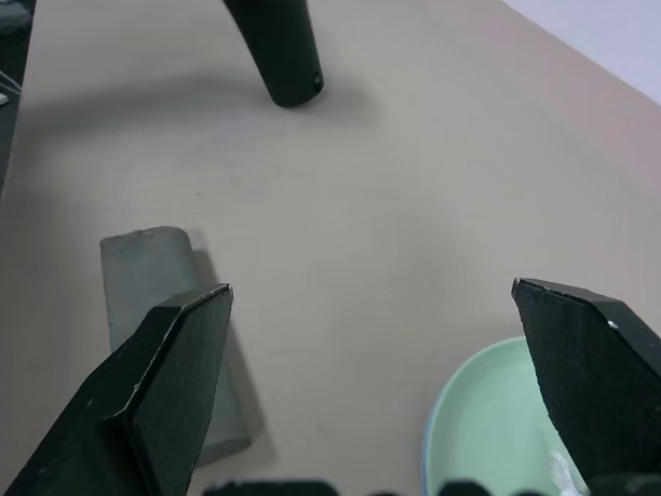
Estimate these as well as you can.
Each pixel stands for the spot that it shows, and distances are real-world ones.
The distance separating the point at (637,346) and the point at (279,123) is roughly 0.375 metres.
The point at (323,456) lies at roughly 0.220 metres from the camera.
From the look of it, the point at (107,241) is 0.272 metres from the camera.
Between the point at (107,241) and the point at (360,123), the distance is 0.260 metres.
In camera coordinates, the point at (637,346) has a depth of 0.066 metres.
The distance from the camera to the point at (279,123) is 0.404 metres.
